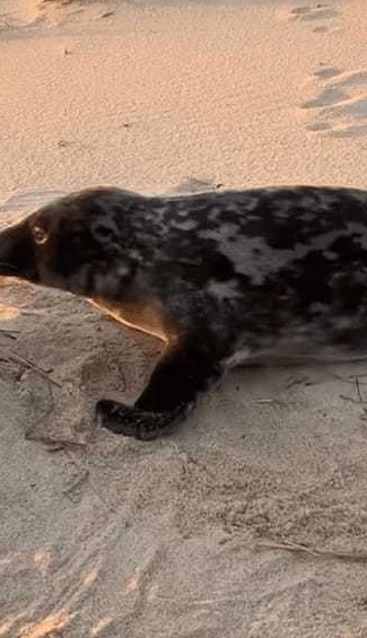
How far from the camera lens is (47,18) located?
26.7 feet

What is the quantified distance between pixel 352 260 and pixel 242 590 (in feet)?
3.87

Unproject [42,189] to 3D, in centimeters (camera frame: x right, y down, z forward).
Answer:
(-64, -59, 498)

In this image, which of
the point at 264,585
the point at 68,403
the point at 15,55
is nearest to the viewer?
the point at 264,585

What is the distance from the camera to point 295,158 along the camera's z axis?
517 cm

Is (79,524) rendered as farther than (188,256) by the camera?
No

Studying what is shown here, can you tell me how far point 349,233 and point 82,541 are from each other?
124 centimetres

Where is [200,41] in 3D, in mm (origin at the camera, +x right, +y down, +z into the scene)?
(114, -1881, 7317)

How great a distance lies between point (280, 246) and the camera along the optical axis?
3.05m

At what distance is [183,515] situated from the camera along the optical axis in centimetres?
241

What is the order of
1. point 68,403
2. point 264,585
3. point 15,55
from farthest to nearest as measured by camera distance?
point 15,55 → point 68,403 → point 264,585

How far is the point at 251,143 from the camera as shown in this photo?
5425 millimetres

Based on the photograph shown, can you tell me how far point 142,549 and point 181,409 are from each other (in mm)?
497

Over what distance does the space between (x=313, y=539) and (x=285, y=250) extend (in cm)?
96

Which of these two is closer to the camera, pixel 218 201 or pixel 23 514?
pixel 23 514

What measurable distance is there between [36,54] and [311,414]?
17.2 ft

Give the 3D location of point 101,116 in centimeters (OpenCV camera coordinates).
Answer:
(-46, -113, 610)

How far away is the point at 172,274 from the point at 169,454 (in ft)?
1.98

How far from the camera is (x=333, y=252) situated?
3.07m

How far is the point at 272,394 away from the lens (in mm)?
2933

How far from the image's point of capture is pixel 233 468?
2588 mm

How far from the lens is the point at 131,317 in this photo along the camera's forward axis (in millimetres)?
3132
